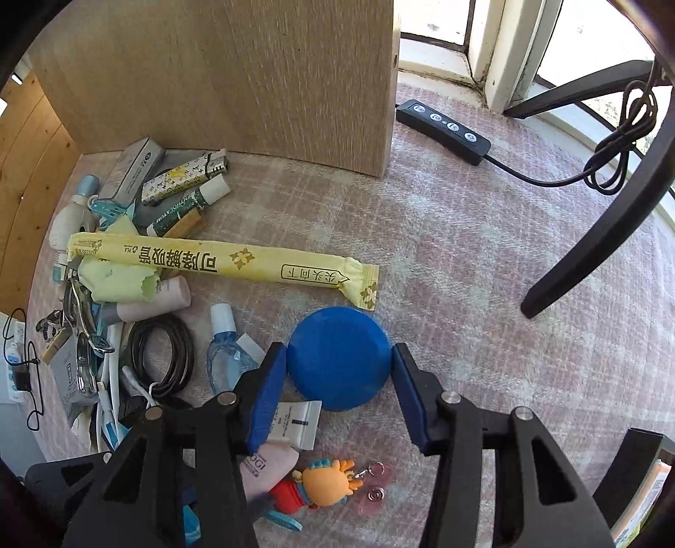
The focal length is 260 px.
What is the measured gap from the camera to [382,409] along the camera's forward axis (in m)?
0.120

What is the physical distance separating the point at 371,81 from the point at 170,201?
168mm

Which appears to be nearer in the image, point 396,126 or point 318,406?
point 318,406

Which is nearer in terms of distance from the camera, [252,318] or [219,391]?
[219,391]

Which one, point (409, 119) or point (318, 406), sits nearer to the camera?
point (318, 406)

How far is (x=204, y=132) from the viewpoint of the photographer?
6.12 inches

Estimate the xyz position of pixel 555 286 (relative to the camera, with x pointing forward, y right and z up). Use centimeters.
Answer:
(9.9, 11.1, -0.3)

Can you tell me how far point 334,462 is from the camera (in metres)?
0.108

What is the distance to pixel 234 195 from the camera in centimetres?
16.2

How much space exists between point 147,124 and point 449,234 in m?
0.268

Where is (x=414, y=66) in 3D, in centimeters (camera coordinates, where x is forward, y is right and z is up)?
(16.2, 6.7, 18.7)

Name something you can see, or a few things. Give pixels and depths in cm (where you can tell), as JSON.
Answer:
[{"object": "orange doll keychain", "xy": [325, 484], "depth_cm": 9.9}, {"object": "clear blue bottle", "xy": [228, 358]}, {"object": "lighter", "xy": [185, 179], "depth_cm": 15.9}, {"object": "wooden panel", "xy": [236, 80], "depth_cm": 10.7}, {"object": "round blue lid", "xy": [338, 358], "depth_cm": 11.3}, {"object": "black remote", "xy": [443, 126], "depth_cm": 14.0}]

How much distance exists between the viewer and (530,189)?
0.442ft

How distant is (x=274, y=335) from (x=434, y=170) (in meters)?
0.139

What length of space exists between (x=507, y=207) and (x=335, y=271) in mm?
116

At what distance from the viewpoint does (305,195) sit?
154mm

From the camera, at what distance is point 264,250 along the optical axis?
13.2 centimetres

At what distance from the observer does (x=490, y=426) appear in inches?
2.46
